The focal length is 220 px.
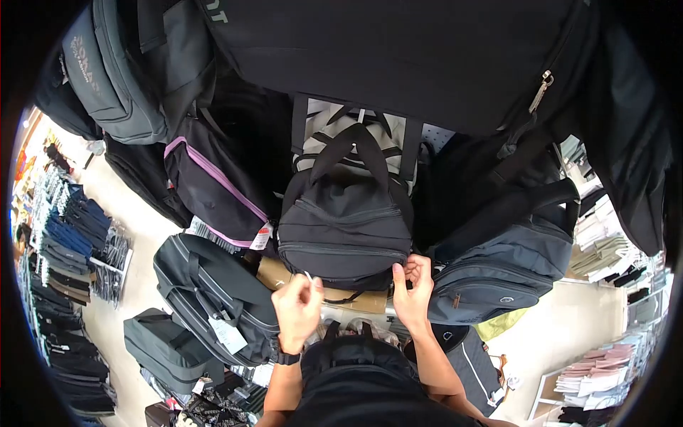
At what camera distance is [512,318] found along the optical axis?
1.073 metres

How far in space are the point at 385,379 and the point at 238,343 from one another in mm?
421

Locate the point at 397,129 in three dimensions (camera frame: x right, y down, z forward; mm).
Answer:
(85, -148, 339)

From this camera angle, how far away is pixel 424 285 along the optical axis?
355 mm

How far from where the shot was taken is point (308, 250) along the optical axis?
319mm

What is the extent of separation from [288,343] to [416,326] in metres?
0.235

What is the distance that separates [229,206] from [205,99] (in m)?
0.242

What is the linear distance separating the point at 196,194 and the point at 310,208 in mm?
236

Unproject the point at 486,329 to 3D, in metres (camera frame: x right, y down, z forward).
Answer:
(0.979, 0.780, 1.151)

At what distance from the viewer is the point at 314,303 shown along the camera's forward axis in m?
0.323

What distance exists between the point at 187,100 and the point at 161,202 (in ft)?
1.672

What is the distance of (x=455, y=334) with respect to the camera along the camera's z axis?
64.0cm

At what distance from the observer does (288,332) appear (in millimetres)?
319

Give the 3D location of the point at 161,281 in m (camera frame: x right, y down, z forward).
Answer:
(-0.604, 0.208, 0.496)

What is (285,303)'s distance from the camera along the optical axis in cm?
31.4

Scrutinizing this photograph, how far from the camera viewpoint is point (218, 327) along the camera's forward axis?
19.00 inches

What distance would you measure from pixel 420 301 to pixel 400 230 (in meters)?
0.151

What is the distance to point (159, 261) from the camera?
0.527 metres

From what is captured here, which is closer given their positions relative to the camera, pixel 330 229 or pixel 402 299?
pixel 330 229
